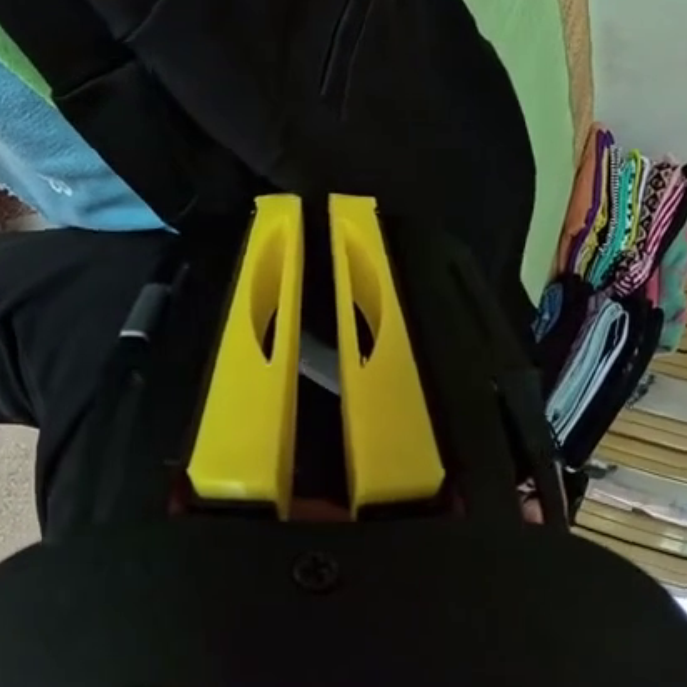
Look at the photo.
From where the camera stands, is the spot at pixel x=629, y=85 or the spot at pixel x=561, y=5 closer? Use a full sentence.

Of the spot at pixel x=629, y=85 and the spot at pixel x=561, y=5, the one in front from the camera's view is the spot at pixel x=561, y=5.

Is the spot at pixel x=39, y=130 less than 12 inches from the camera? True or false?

true

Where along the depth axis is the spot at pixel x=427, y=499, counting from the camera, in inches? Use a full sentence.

The spot at pixel x=427, y=499 has a depth from the camera of 2.8 inches.

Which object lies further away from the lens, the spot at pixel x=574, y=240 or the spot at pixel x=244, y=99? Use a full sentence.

When the spot at pixel x=574, y=240 and the spot at pixel x=244, y=99 are compared by camera distance, the farther is the spot at pixel x=574, y=240.

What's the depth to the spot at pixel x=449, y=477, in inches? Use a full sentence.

From the lens, the spot at pixel x=449, y=477 is about 2.8 inches away.

